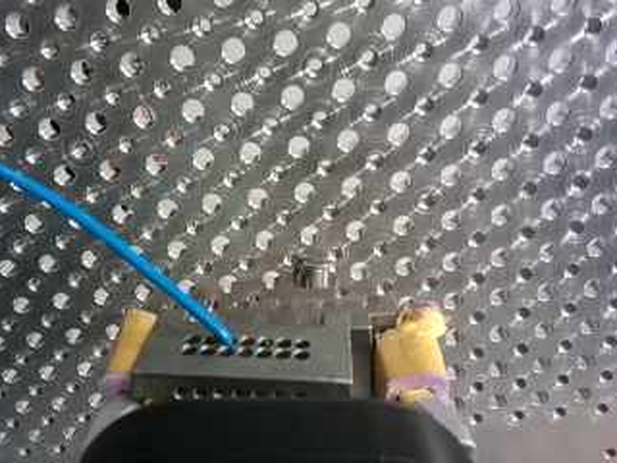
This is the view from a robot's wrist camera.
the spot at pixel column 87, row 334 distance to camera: 0.28 m
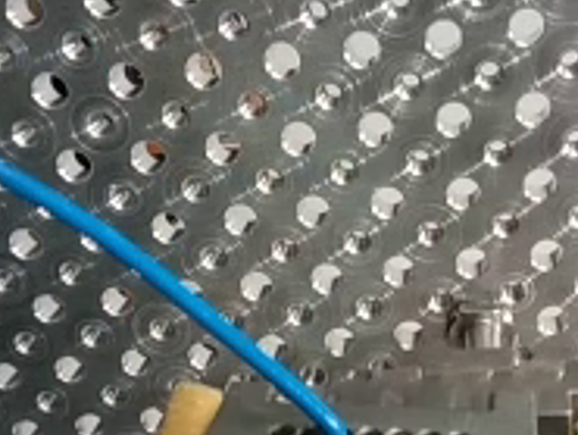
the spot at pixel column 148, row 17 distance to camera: 0.24 m
